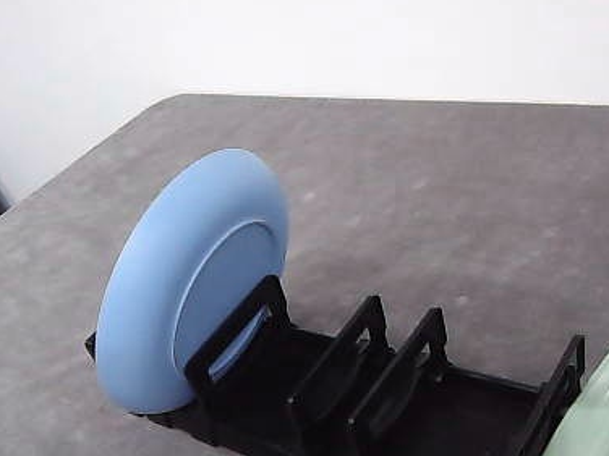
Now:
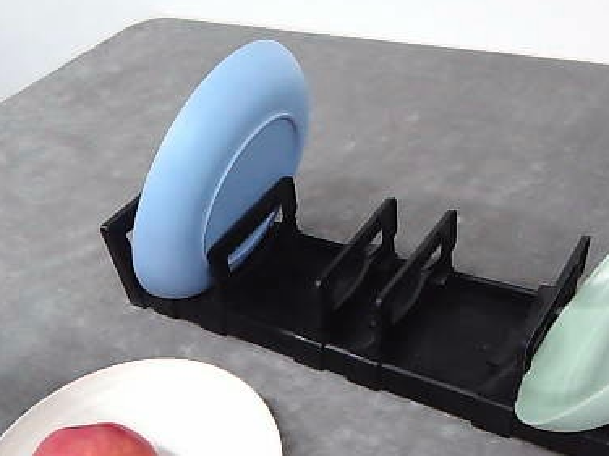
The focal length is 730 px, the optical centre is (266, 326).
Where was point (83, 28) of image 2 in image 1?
[111, 109]
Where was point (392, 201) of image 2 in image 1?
[375, 299]
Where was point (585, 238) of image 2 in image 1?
[578, 337]
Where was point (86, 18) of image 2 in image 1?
[113, 100]
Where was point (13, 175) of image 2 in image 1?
[31, 274]
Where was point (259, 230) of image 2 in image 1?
[246, 332]
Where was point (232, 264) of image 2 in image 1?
[216, 373]
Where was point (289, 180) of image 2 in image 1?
[272, 279]
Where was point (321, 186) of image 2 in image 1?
[322, 269]
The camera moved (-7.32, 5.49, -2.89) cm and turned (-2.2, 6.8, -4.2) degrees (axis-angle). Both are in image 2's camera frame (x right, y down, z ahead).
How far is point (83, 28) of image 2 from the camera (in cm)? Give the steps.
In image 1: (111, 109)
Lens distortion: small
Corrected for the turn = (111, 109) rotated by (2.2, -6.8, 4.2) degrees = (33, 56)
Parallax in x = 33 − 83 = -50 px
Pixels from centre = 33 − 266 = -233 px
Depth = (focal length × move right − pixels from centre × move ahead) / parallax = (730 × (-7.32) − (-233) × (-2.89)) / (-50) = (-5343.6 − 673.37) / (-50) = -6016.97 / (-50) = 120.3 cm
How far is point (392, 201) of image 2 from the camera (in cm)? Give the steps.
In image 1: (375, 299)
Lens distortion: small
Corrected for the turn = (375, 299) rotated by (2.2, -6.8, 4.2) degrees = (290, 276)
Parallax in x = 290 − 392 = -102 px
Pixels from centre = 290 − 266 = 24 px
Depth = (focal length × move right − pixels from centre × move ahead) / parallax = (730 × (-7.32) − 24 × (-2.89)) / (-102) = (-5343.6 − (-69.36)) / (-102) = -5274.24 / (-102) = 51.7 cm
